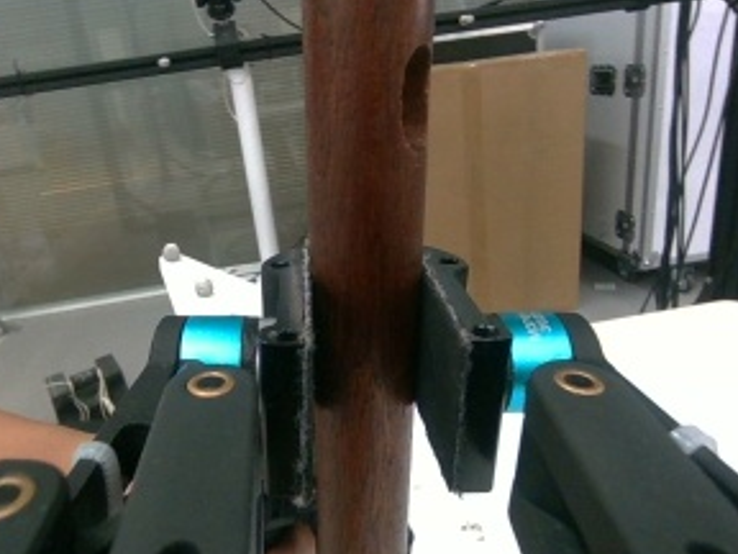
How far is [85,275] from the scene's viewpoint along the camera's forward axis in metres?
2.457

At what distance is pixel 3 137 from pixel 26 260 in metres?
0.556

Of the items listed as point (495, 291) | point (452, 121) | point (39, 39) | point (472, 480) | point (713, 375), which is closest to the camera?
point (472, 480)

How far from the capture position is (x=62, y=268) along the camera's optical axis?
242.7cm

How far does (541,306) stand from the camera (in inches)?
81.42

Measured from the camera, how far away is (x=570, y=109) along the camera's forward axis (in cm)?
184.5

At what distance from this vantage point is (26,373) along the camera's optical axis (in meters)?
1.974

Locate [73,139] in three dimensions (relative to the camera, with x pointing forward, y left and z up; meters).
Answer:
(2.252, 1.272, 0.591)

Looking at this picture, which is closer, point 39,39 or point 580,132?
point 580,132

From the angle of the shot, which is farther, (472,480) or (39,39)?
(39,39)

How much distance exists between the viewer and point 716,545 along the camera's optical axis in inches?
1.97

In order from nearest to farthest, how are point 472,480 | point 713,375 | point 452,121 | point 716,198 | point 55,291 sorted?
point 472,480 → point 713,375 → point 716,198 → point 452,121 → point 55,291

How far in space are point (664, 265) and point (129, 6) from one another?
7.098 feet

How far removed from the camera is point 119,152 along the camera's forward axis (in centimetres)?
230.1

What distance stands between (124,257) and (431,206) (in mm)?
1458

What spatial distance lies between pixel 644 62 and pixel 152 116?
1.855 metres

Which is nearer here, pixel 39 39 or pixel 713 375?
pixel 713 375

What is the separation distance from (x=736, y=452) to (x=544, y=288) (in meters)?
1.639

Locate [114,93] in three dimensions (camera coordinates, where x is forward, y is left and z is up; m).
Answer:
(2.223, 1.072, 0.773)

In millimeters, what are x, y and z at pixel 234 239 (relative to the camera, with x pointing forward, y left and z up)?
(2515, 623, 171)

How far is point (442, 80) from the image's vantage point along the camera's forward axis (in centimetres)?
174.7

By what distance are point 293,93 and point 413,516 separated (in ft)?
6.938

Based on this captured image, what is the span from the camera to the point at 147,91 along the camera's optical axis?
224.4cm
